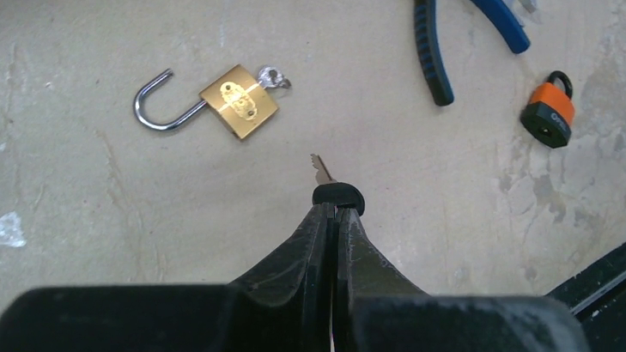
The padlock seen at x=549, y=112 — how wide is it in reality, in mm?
42
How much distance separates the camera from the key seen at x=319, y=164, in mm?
249
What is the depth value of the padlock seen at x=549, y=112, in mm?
312
